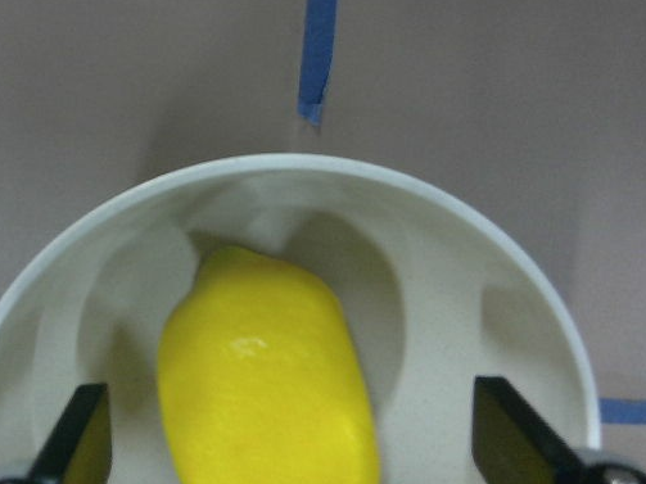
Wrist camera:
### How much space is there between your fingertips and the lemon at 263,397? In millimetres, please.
~10 millimetres

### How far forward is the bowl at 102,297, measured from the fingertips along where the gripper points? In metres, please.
~0.032 metres

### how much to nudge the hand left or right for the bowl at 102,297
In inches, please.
2.3 inches left

